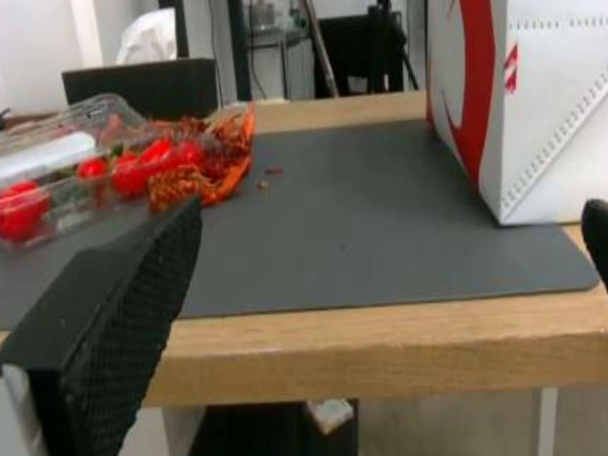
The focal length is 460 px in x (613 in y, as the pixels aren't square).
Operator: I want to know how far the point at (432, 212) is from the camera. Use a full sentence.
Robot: From the look of it, the point at (432, 212) is 32.1 centimeters from the camera.
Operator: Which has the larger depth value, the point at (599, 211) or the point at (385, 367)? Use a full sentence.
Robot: Between the point at (599, 211) and the point at (385, 367), the object deeper in the scene is the point at (385, 367).
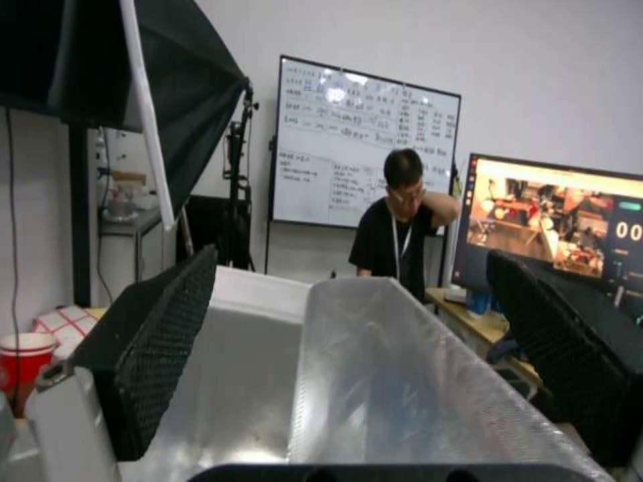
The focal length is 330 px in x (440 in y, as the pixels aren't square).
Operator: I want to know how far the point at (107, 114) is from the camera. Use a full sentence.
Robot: From the look of it, the point at (107, 114) is 99.4 centimeters from the camera.
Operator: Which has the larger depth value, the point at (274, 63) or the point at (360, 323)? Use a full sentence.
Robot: Between the point at (274, 63) and the point at (360, 323), the object deeper in the scene is the point at (274, 63).
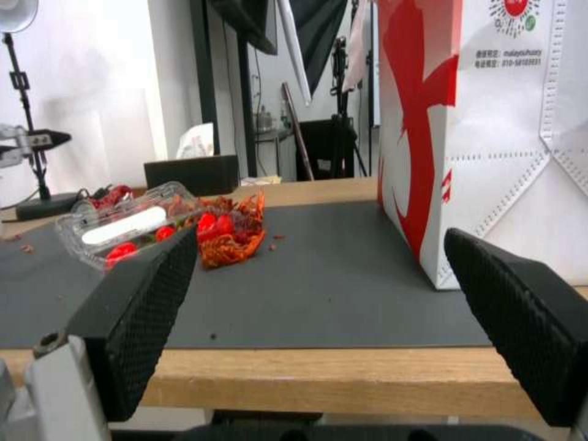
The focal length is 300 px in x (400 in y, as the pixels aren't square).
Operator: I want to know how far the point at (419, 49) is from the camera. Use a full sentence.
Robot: From the look of it, the point at (419, 49) is 29.1 centimeters from the camera.
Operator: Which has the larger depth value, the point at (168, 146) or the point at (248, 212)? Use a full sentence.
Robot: Between the point at (168, 146) and the point at (248, 212), the object deeper in the scene is the point at (168, 146).
